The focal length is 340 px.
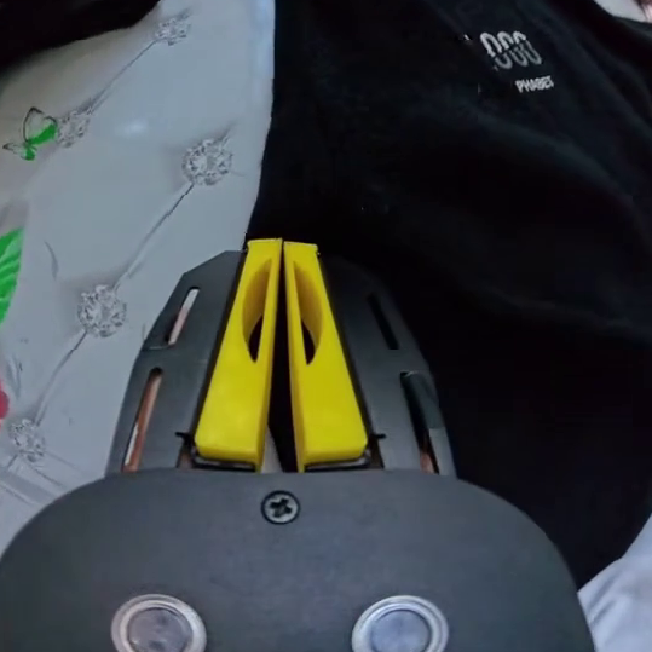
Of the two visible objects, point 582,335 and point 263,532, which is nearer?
point 263,532

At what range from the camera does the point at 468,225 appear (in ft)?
0.691

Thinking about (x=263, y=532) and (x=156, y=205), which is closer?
(x=263, y=532)

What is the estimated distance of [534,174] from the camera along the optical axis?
0.688 feet

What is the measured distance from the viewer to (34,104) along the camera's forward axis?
0.182 m

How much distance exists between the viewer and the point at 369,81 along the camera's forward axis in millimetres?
195

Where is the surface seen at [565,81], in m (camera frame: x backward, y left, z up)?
(-0.238, -0.259, 0.226)

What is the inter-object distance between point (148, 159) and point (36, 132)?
0.121 meters

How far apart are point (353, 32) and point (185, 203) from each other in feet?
0.604

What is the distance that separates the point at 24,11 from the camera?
0.135 metres

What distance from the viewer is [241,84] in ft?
0.691

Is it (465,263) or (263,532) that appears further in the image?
(465,263)

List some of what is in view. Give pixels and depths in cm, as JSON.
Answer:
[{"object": "black long sleeve", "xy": [490, 160], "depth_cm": 20.3}, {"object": "flowered bed", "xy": [103, 197], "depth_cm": 19.9}]

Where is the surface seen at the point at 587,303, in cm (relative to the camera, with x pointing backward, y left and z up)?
(-22.7, -20.6, 0.5)

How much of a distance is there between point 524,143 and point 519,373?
165mm

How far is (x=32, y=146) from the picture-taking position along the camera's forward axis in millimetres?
185

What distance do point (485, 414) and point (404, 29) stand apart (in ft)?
0.955

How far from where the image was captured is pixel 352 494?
0.059 metres
